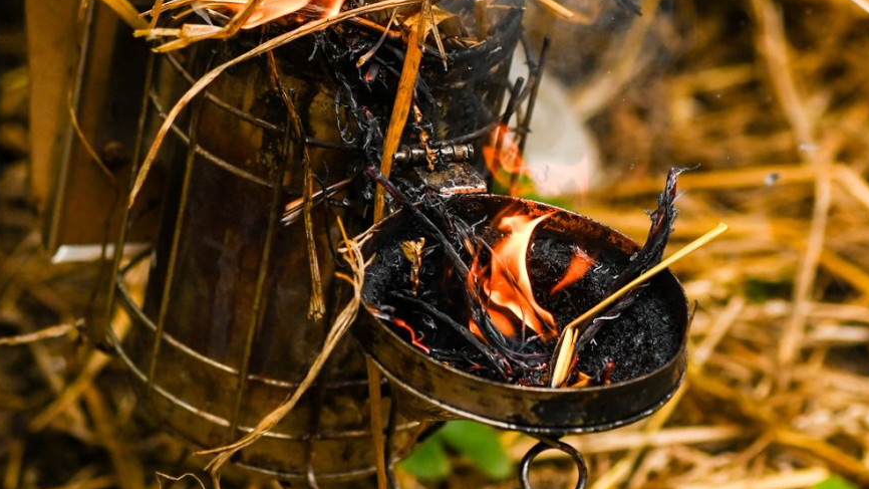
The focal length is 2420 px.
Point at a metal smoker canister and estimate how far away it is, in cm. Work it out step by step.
Pixel: (260, 259)
Endpoints: (210, 447), (318, 59)
Size in pixels = sqrt((318 - 210)^2 + (447 - 59)^2) = 403 px
Actual size ≈ 13.9 cm
Distance = focal length * actual size / size in pixels = 2420 * 13.9 / 403 = 83.5 cm
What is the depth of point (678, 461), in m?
1.096
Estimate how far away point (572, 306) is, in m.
0.802
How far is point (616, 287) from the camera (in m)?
0.798
